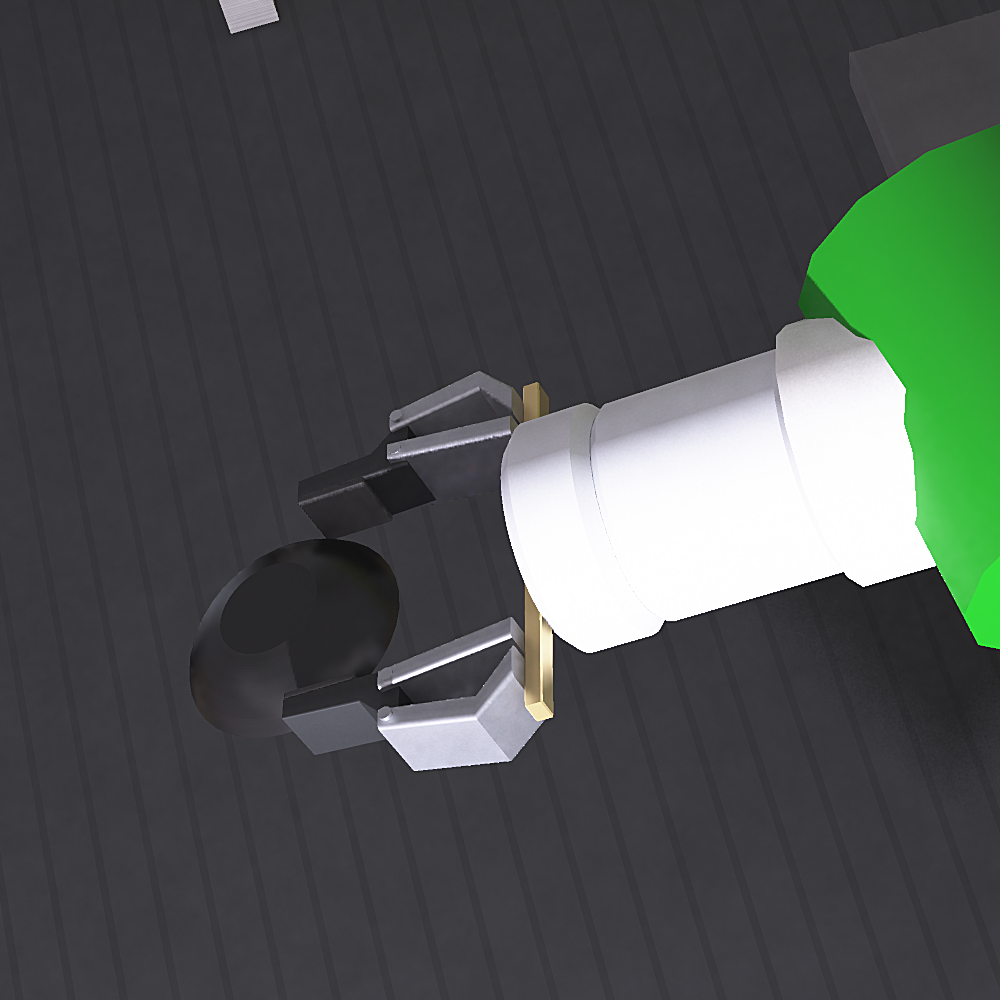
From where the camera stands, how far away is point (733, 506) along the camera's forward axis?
2.537 feet

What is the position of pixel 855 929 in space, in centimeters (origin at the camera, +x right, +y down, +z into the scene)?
(24.8, 30.0, 181.7)

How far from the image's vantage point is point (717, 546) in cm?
77.9

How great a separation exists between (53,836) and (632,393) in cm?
56.1

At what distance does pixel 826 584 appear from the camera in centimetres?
194.6

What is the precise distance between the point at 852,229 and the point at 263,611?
0.764 ft

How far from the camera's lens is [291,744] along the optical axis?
194.4cm

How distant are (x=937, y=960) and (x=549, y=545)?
43.00 inches

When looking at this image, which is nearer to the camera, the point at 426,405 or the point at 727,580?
the point at 727,580

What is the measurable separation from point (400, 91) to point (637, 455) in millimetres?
1481

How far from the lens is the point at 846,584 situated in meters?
1.944

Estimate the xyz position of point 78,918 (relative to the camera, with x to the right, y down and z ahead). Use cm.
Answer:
(-30.8, 30.6, 190.1)

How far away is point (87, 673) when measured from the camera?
1996 mm

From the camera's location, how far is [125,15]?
2.305 metres

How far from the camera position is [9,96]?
2.279 metres

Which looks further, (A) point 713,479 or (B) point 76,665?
(B) point 76,665

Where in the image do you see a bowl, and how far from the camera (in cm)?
(290, 631), 84.4 cm

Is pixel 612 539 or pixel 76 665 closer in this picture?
pixel 612 539
